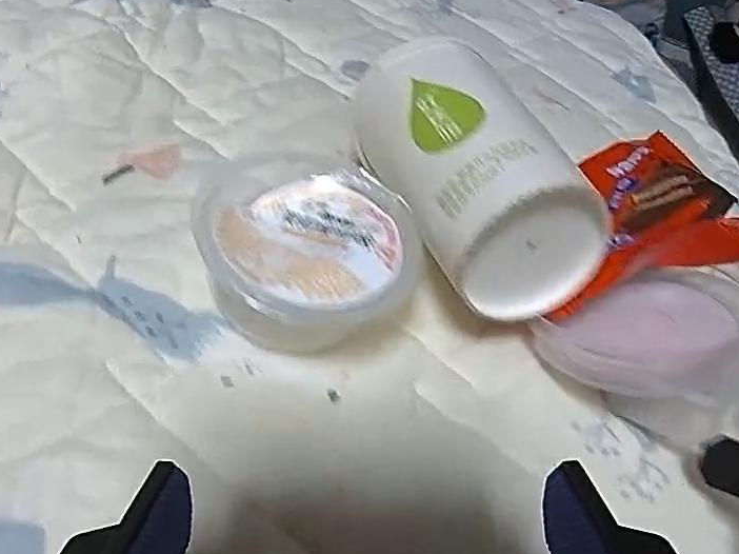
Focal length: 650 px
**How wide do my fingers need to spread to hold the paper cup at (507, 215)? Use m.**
Maybe 0.048 m.

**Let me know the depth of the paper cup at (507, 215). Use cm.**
It's 17.6 cm away.

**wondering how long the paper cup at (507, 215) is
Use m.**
Best guess, 0.102 m.

